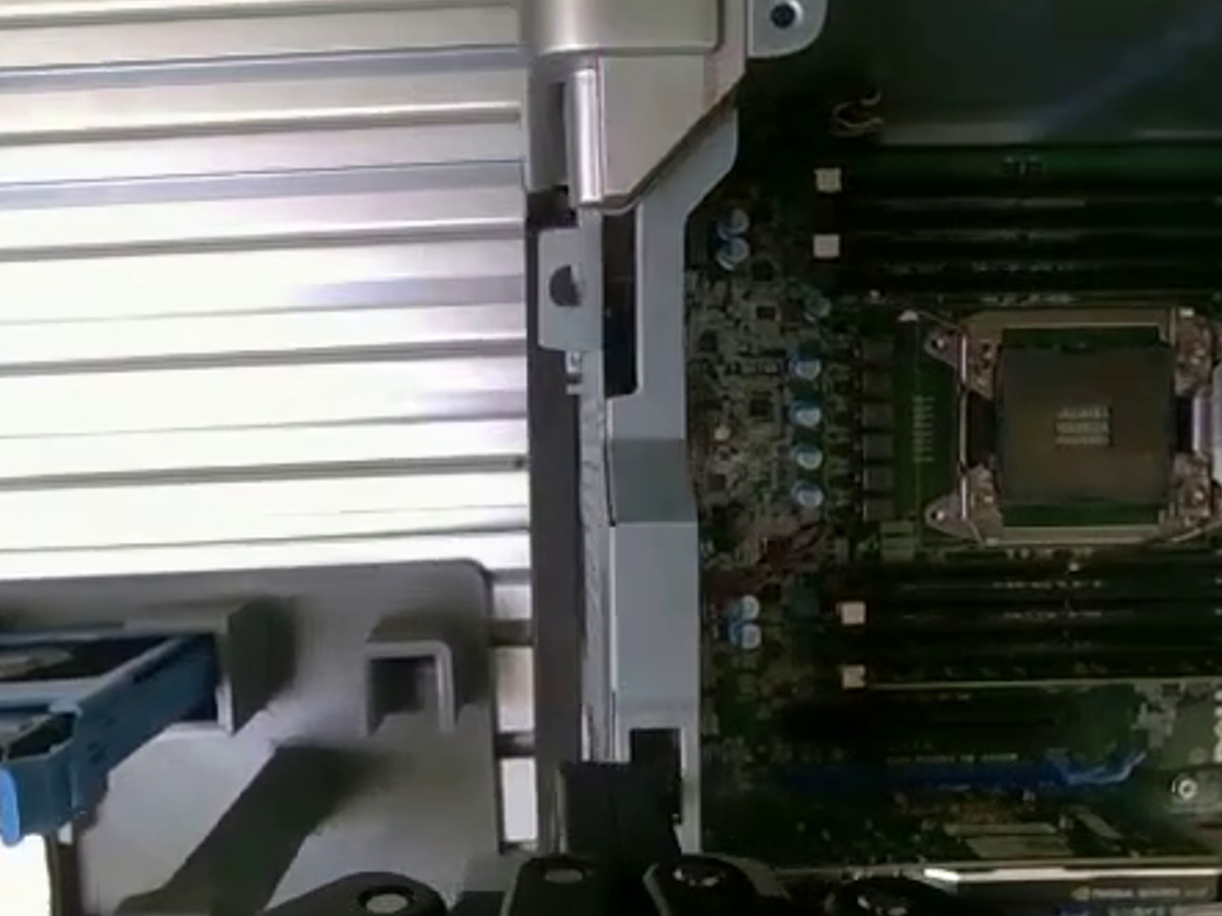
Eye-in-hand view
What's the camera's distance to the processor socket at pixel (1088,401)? about 353 millimetres
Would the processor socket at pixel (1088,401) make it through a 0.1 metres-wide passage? yep
